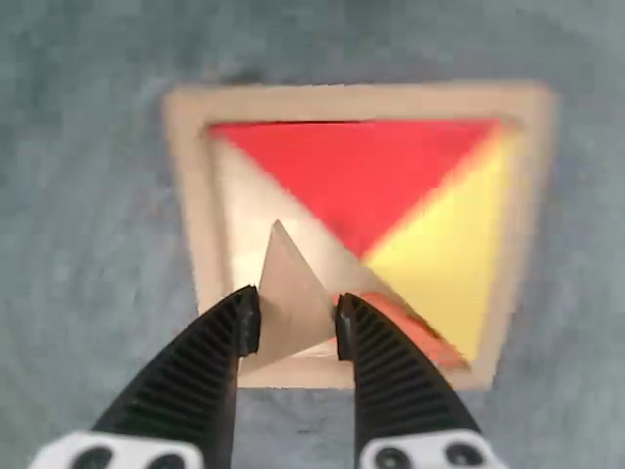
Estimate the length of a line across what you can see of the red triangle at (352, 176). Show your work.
Actual size ≈ 4.6 cm
Opposite edges: (352, 122), (354, 252)
Apparent size = sqrt((354 - 352)^2 + (252 - 122)^2) = 130 px
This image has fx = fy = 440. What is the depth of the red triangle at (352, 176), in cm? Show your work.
Depth = focal length * actual size / apparent size = 440 * 4.6 / 130 = 15.6 cm
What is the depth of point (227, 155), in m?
0.147
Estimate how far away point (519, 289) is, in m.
0.180
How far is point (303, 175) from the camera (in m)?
0.147
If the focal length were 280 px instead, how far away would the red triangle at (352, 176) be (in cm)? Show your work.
Depth = focal length * actual size / apparent size = 280 * 4.6 / 130 = 9.9 cm
